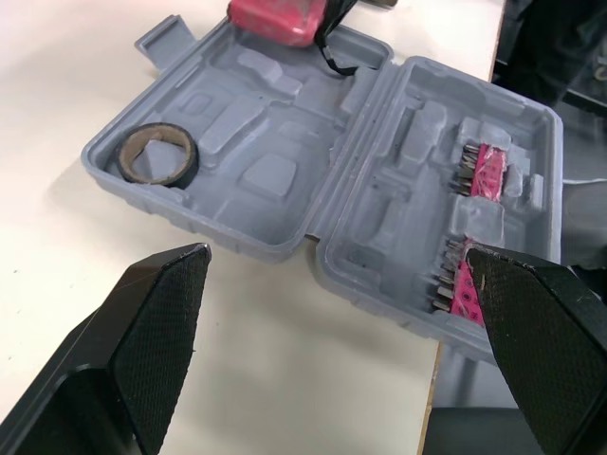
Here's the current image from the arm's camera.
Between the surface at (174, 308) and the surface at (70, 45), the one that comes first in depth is the surface at (174, 308).
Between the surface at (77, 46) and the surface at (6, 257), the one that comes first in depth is the surface at (6, 257).
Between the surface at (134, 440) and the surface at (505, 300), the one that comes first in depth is the surface at (134, 440).
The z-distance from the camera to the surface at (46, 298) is 166 mm.
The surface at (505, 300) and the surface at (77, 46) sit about 305 mm from each other.
